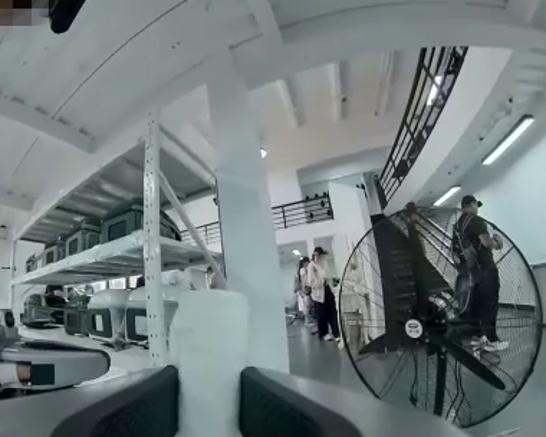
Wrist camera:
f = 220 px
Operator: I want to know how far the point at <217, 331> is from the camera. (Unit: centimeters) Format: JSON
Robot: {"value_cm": 8.6}
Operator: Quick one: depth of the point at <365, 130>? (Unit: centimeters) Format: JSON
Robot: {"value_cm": 618.5}
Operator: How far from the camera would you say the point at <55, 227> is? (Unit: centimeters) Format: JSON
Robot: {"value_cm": 113.1}
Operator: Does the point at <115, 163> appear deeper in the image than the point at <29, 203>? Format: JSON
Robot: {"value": false}
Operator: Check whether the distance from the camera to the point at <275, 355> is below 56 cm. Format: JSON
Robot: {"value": false}
